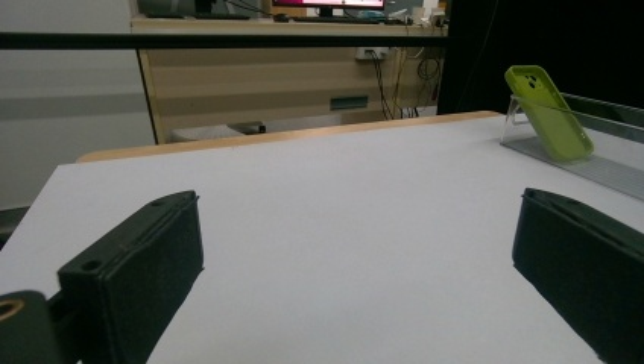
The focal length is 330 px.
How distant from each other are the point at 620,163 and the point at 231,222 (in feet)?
1.390

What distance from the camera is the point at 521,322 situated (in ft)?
0.668

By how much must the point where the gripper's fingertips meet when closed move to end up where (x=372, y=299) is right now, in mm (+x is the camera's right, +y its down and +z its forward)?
(23, 70, 103)

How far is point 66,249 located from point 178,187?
11.5cm

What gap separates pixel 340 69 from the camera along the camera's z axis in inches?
62.14

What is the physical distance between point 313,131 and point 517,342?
450 mm

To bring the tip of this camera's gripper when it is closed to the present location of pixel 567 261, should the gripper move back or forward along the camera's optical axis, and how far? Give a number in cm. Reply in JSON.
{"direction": "back", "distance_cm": 3.7}

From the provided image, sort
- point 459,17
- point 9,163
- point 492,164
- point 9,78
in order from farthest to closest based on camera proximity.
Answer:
point 459,17
point 9,163
point 9,78
point 492,164

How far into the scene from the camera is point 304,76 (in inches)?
60.17

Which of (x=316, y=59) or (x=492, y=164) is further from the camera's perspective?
(x=316, y=59)

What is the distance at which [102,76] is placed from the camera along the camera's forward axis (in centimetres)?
120.2

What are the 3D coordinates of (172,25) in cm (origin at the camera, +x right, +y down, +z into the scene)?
(-56.2, -58.7, 122.2)

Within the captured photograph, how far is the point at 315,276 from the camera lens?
0.769ft

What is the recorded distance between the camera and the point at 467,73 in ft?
4.908

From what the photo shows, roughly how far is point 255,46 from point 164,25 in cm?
40.2

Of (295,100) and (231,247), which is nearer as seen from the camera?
(231,247)

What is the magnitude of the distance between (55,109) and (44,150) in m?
0.166

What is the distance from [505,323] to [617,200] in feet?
0.853

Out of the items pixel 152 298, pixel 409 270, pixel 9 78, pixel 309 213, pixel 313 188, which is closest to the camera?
pixel 152 298

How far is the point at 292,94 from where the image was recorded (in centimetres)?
154.7

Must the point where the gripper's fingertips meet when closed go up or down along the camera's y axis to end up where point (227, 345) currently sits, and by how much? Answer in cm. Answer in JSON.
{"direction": "down", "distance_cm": 8.4}

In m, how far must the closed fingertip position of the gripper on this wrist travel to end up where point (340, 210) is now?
0.204

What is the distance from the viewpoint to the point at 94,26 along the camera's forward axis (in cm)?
111.9

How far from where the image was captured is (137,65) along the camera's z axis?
123.5 centimetres

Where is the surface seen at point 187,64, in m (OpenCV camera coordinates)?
(-0.545, -0.474, 1.322)

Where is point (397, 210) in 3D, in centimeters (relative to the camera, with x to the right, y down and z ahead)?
(7.2, 2.7, 31.9)

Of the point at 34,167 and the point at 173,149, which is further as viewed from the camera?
the point at 34,167
